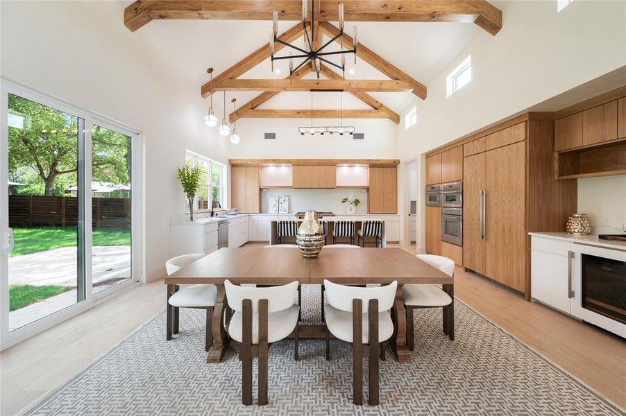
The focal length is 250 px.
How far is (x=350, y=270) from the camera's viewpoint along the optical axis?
1871mm

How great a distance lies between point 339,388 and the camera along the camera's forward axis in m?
1.64

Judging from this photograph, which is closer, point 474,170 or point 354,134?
point 474,170

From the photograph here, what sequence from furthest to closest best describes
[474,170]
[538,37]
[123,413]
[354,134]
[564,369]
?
[354,134] → [474,170] → [538,37] → [564,369] → [123,413]

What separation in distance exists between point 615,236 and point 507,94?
1883 mm

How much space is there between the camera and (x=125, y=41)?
3242 mm

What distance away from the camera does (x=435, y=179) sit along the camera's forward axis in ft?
17.1

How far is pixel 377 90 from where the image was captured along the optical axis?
17.8 ft

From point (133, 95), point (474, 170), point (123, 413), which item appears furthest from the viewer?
point (474, 170)

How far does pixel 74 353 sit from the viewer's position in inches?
79.0

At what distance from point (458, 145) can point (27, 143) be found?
5.59 m

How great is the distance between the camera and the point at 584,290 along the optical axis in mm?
2418

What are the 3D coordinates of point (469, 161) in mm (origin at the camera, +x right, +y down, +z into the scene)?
(2564, -756, 4109)

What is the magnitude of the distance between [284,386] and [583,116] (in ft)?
12.8

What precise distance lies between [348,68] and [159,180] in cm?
462

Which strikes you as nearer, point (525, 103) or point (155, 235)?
point (525, 103)

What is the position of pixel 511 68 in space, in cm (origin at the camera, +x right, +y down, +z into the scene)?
(241, -170, 306)

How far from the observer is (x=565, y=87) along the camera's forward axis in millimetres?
2416

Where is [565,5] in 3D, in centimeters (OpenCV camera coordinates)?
(244, -195, 242)

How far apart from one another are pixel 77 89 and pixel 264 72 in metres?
4.12

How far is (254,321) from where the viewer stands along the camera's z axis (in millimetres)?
1628

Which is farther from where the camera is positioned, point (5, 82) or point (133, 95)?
point (133, 95)

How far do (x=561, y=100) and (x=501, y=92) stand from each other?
28.1 inches
